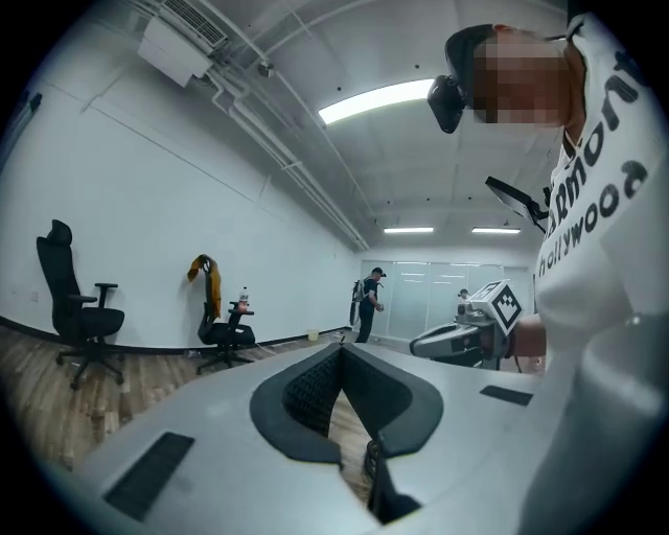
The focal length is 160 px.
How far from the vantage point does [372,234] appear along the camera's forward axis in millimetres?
5343

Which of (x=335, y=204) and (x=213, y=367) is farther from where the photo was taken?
(x=335, y=204)

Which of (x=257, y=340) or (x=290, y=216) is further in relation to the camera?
(x=290, y=216)

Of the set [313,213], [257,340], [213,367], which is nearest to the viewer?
[213,367]

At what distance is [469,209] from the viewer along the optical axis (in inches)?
123.17

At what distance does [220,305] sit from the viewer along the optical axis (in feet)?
4.39

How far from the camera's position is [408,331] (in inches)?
155.84

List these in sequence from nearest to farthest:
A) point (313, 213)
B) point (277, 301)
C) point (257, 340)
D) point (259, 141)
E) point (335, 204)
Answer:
point (259, 141)
point (257, 340)
point (277, 301)
point (335, 204)
point (313, 213)

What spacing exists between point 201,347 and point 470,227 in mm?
6400

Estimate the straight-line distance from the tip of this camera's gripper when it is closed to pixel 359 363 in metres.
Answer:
0.03

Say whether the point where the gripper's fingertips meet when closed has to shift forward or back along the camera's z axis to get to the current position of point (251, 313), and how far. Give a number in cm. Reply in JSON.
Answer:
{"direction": "forward", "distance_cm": 124.8}

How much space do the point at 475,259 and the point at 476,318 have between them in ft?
15.97

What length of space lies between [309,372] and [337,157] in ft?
11.49

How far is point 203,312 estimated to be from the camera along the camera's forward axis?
150.8 centimetres

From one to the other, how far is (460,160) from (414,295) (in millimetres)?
3437

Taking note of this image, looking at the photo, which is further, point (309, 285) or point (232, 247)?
point (309, 285)

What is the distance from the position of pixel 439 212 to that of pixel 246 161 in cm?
434.2

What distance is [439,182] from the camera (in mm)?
2898

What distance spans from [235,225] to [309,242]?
1601mm

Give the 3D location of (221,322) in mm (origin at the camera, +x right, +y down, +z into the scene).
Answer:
(-1504, 718, 1690)

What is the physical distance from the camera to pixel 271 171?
228.5cm

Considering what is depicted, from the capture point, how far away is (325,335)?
357.9cm

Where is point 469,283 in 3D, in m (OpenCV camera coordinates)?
(3.485, 0.458, 3.478)

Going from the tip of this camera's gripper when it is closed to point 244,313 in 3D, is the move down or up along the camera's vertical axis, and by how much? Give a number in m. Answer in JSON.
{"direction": "down", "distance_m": 0.389}

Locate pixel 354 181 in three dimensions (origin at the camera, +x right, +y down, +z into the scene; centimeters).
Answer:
(28.0, -146.5, 251.0)

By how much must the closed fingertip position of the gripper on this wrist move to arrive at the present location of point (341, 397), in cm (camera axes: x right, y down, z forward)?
(1.9, 125.5, 119.7)

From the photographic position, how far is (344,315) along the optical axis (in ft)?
15.55
